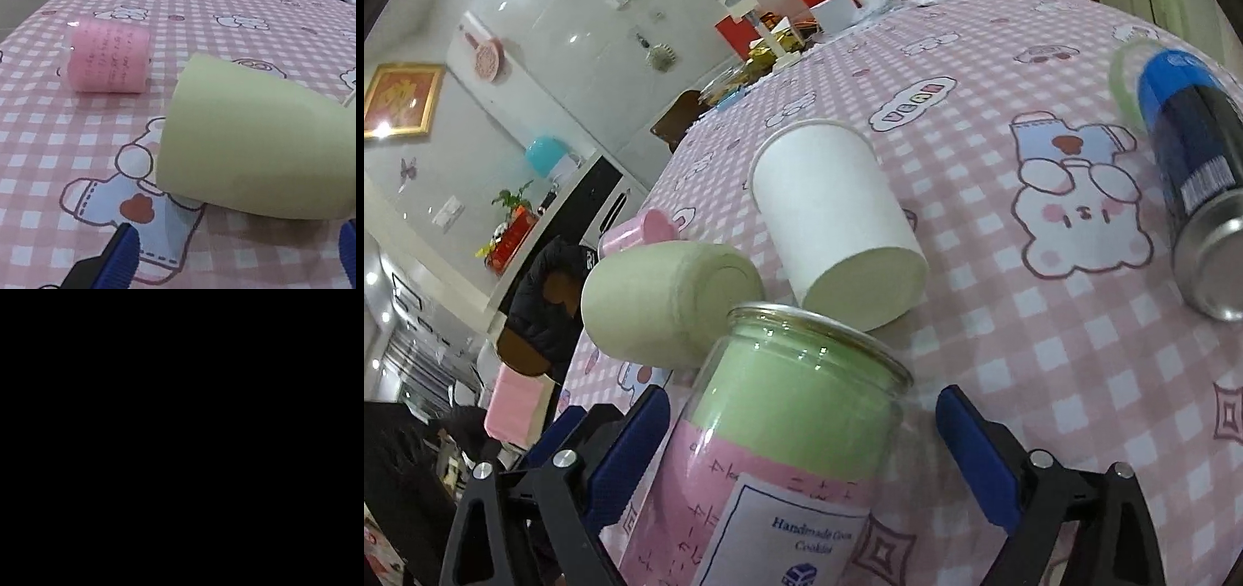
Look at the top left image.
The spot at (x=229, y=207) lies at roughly 17 cm from the camera.
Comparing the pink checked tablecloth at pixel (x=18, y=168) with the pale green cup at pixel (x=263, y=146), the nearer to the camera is the pale green cup.
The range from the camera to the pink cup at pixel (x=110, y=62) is 25 cm.
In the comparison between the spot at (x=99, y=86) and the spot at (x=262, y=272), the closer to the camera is the spot at (x=262, y=272).
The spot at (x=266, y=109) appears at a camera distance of 15 cm.
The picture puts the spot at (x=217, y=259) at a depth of 17 cm.
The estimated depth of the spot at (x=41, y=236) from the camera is 17 cm.
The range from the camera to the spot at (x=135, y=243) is 12 cm.
